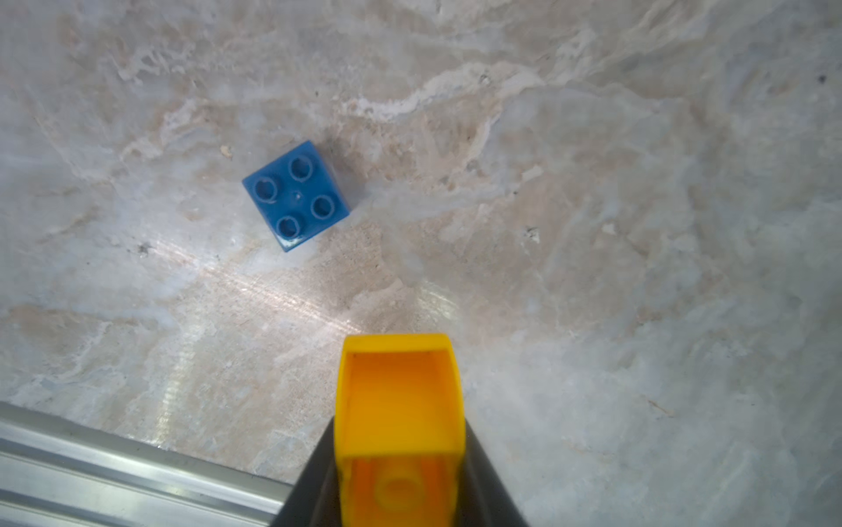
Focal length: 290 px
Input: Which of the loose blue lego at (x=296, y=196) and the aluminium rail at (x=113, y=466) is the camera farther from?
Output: I think the aluminium rail.
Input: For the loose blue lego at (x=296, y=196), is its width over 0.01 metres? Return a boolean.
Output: True
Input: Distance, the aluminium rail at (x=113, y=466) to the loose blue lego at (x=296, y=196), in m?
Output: Close to 0.178 metres.
